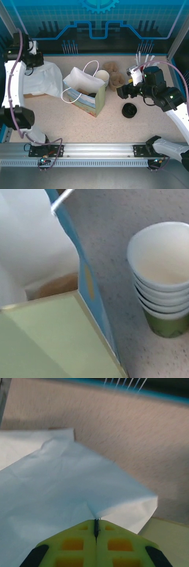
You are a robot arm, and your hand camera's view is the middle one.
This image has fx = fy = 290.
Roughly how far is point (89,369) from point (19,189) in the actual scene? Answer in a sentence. In the real scene, point (89,369) and point (19,189) are separated by 21.4 cm, point to point.
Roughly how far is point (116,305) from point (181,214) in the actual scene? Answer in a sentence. In the real scene, point (116,305) and point (181,214) are separated by 23.4 cm, point to point.
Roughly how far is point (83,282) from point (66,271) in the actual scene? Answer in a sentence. In the real scene, point (83,282) and point (66,271) are separated by 27.7 cm, point to point.
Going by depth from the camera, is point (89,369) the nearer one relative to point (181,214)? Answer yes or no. yes
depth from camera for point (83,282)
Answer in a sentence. In this image, the depth of point (83,282) is roughly 20.7 cm.
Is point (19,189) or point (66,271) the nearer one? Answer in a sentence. From the camera's viewpoint, the closer of point (19,189) and point (66,271) is point (19,189).
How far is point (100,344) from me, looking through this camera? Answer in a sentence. The estimated depth of point (100,344) from the camera is 25.2 cm.
